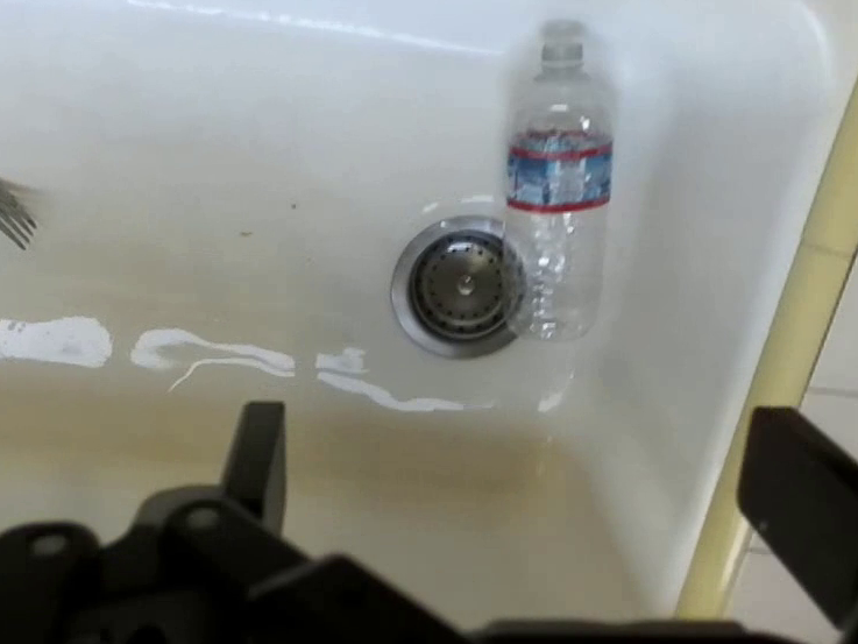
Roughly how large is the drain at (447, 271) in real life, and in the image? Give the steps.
Real size ≈ 10.7 cm
Opposite edges: (442, 221), (457, 358)
Size in the image = √((457 − 442)² + (358 − 221)²) = 138 px
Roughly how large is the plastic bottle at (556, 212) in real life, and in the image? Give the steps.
Real size ≈ 21.3 cm
Opposite edges: (548, 339), (569, 21)
Size in the image = √((569 − 548)² + (339 − 21)²) = 319 px
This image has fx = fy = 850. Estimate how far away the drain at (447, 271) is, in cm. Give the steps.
Depth = focal length × real size ÷ size in the image = 850 × 10.7 ÷ 138 = 65.9 cm
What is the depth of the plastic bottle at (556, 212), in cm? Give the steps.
Depth = focal length × real size ÷ size in the image = 850 × 21.3 ÷ 319 = 56.8 cm
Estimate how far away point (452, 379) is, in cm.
65.7
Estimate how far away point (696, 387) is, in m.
0.525
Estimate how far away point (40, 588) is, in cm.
9.9
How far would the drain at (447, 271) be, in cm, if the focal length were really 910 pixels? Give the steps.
Depth = focal length × real size ÷ size in the image = 910 × 10.7 ÷ 138 = 70.6 cm
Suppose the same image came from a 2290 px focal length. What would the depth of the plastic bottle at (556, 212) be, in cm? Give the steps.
Depth = focal length × real size ÷ size in the image = 2290 × 21.3 ÷ 319 = 152.9 cm
